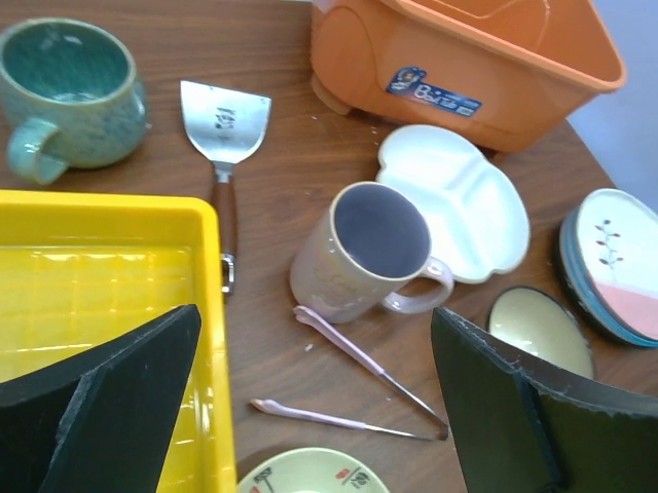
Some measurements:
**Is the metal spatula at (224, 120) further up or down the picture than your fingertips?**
up

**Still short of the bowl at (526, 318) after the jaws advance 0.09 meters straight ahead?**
yes

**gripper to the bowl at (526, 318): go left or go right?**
right

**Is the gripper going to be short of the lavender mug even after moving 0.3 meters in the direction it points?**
no

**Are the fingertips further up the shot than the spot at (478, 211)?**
no

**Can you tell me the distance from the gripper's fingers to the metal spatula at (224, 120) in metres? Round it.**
0.33

